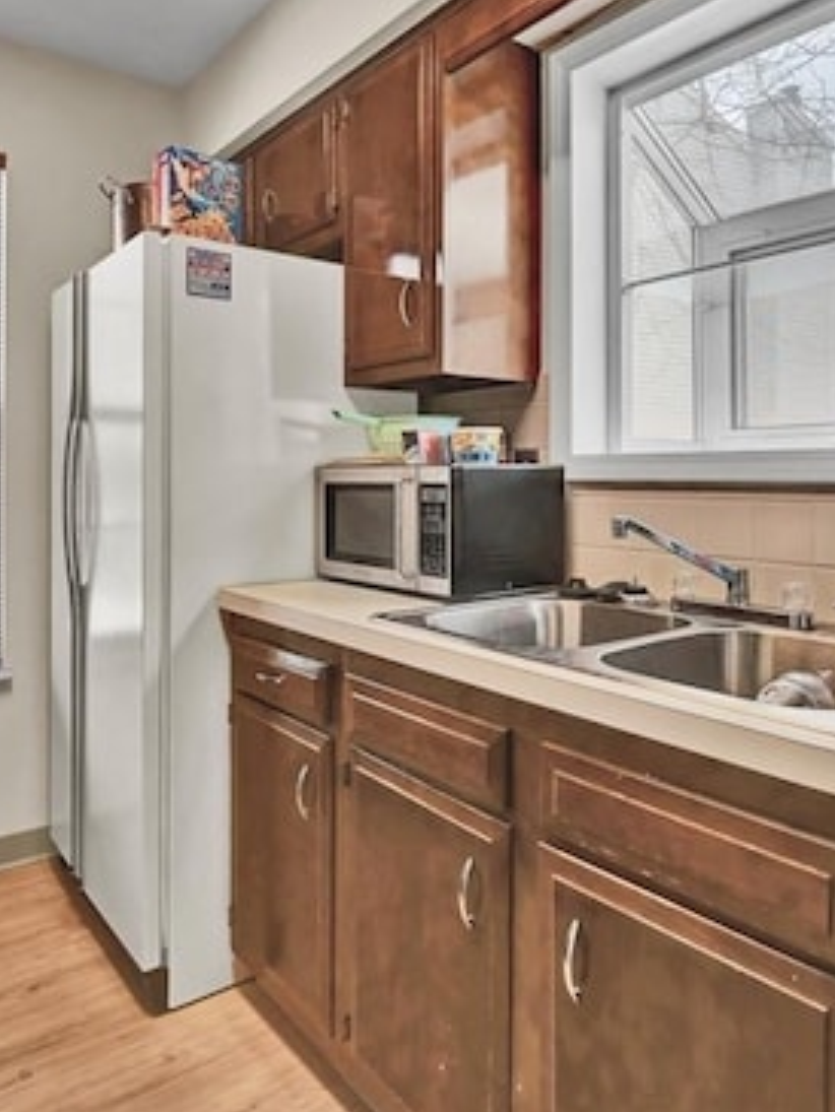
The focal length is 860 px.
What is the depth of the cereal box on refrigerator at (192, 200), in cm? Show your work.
Endpoints: (194, 149), (194, 238)
True size ≈ 23.6 cm
Size in the image = 238 - 149 = 89 px
Distance = focal length * true size / size in the image = 860 * 23.6 / 89 = 228.0 cm
